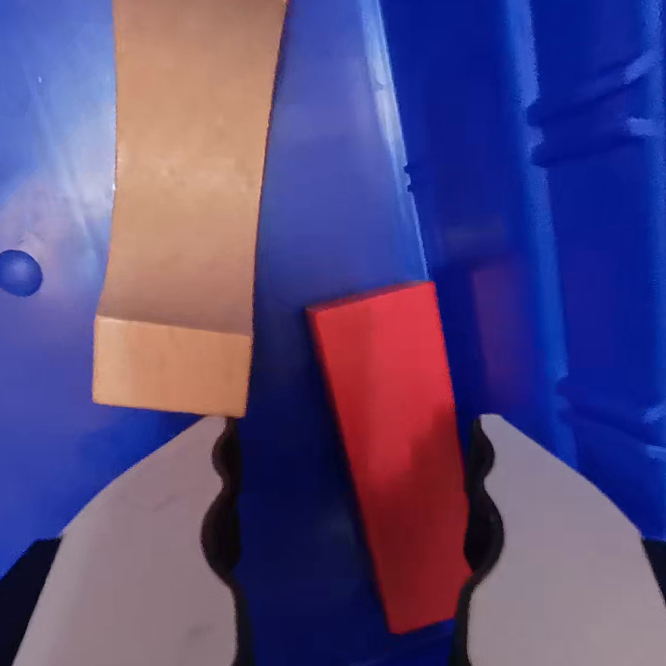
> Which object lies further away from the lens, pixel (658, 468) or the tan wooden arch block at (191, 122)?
The tan wooden arch block at (191, 122) is the farther one.
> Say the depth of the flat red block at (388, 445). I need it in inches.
Maybe 5.8in.
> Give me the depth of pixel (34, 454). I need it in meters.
Maybe 0.147m.
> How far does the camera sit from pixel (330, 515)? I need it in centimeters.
Looks like 16.3cm.
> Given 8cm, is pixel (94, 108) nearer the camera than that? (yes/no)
no
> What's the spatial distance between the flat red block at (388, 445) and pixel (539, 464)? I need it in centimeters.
Close to 4.9cm.
